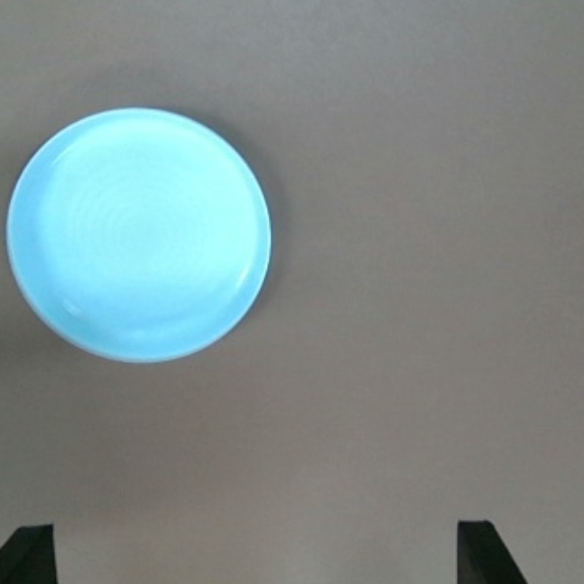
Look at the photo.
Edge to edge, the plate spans 0.187 metres.
